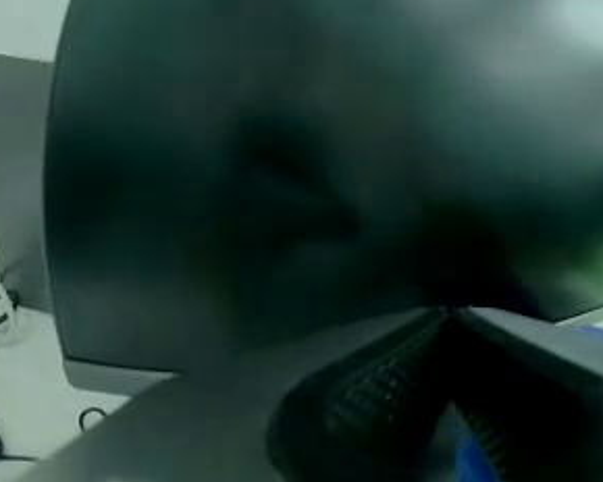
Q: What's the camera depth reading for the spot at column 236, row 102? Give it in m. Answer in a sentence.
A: The camera is separated from the spot at column 236, row 102 by 0.131 metres.
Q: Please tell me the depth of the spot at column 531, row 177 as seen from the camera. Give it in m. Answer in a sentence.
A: The photo places the spot at column 531, row 177 at a depth of 0.160 metres.
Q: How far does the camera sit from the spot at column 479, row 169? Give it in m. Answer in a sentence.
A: The distance between the camera and the spot at column 479, row 169 comes out to 0.154 metres.
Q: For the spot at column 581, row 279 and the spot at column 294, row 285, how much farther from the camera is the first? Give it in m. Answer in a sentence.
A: The depth of the spot at column 581, row 279 exceeds that of the spot at column 294, row 285 by 0.036 metres.
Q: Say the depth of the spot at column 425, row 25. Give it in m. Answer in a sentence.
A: The spot at column 425, row 25 has a depth from the camera of 0.122 metres.
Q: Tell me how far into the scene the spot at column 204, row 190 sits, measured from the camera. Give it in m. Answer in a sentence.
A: The range from the camera to the spot at column 204, row 190 is 0.143 metres.
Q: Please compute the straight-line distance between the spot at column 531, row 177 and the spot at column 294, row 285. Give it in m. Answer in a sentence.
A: From the spot at column 531, row 177 to the spot at column 294, row 285 it is 0.156 metres.
